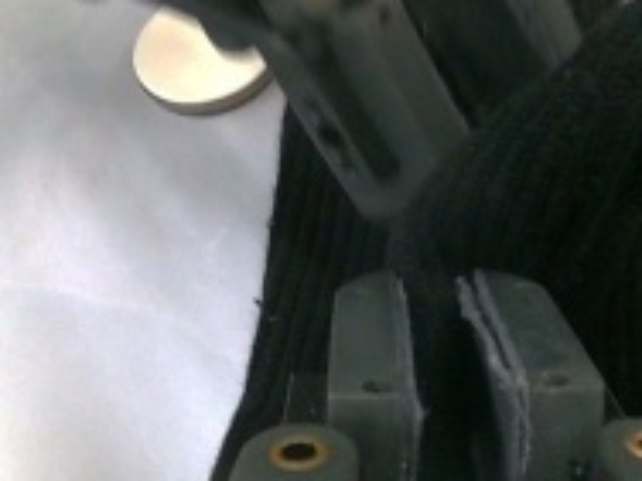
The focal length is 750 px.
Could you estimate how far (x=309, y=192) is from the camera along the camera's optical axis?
15.1cm

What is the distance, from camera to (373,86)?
10.6cm

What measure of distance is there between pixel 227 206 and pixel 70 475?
0.201 ft

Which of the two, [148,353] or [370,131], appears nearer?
[370,131]

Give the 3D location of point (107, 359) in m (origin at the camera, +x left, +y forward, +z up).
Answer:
(0.041, 0.147, -0.023)

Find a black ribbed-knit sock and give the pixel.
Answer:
(606,138)

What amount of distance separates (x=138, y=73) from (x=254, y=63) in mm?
28

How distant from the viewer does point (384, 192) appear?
11.5 centimetres

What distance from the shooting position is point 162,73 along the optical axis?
17.7 cm

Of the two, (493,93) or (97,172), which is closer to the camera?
(493,93)

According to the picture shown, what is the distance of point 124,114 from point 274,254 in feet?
0.186

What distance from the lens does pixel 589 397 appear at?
0.220 ft

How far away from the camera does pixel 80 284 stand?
0.514 feet

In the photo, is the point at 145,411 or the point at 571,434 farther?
the point at 145,411

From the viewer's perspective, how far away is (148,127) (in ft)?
0.573

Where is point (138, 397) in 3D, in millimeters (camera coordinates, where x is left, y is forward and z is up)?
(34, 141, -30)

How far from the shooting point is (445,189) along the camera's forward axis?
91 millimetres
